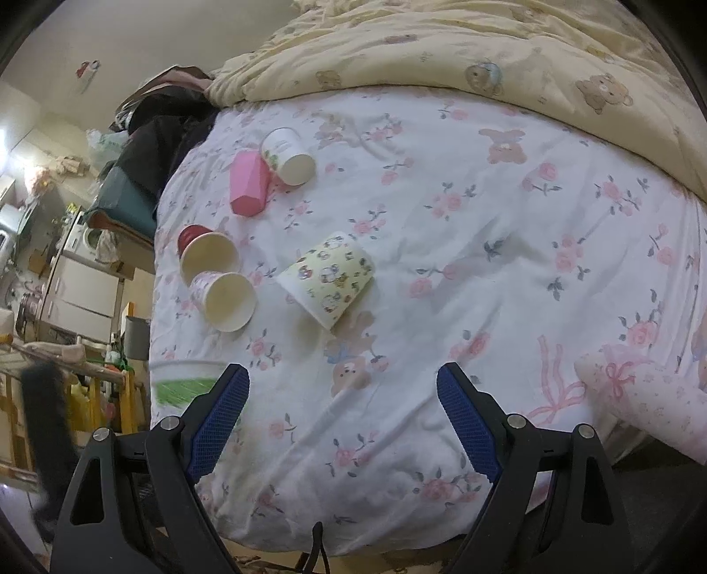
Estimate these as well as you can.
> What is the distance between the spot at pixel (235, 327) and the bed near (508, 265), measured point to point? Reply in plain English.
~29.5 centimeters
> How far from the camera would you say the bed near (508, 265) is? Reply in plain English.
About 19.2 centimeters from the camera.
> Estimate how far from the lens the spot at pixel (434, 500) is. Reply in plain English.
Somewhere near 15.2 centimeters.
